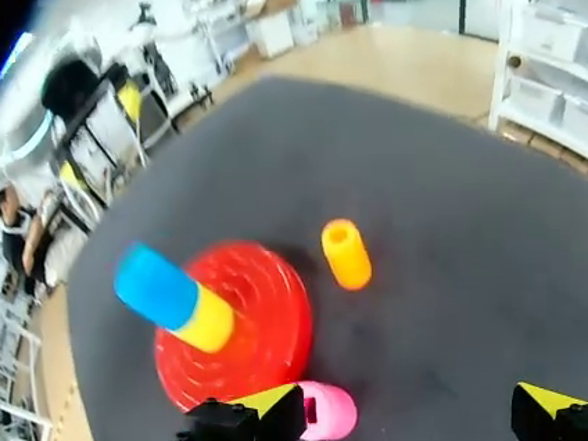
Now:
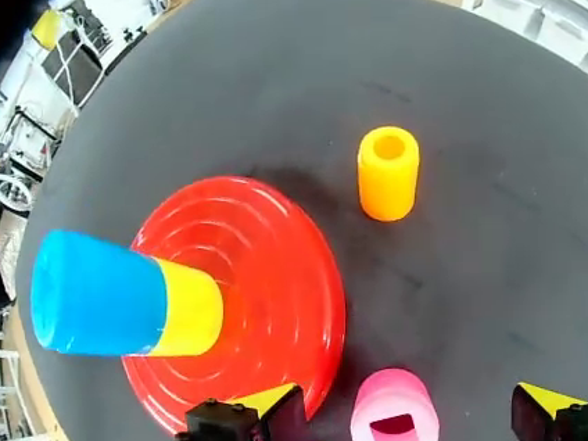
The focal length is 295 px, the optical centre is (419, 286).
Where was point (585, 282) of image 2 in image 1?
[513, 344]
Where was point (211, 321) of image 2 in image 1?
[224, 331]
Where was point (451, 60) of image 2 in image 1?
[426, 161]
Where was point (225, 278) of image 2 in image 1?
[237, 307]
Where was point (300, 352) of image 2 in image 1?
[273, 364]
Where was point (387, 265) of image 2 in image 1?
[346, 319]
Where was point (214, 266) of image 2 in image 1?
[230, 298]
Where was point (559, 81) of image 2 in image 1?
[522, 169]
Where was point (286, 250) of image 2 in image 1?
[278, 298]
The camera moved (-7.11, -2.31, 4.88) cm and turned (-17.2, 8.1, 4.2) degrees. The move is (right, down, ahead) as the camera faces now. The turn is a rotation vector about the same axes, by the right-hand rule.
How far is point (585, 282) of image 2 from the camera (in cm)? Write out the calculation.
Match in image 1: (513, 344)
Lens distortion: too large to triangulate
Estimated depth ≈ 17.6 cm
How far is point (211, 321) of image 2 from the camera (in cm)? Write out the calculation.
Match in image 1: (224, 331)
Lens distortion: too large to triangulate
Estimated depth ≈ 11.7 cm
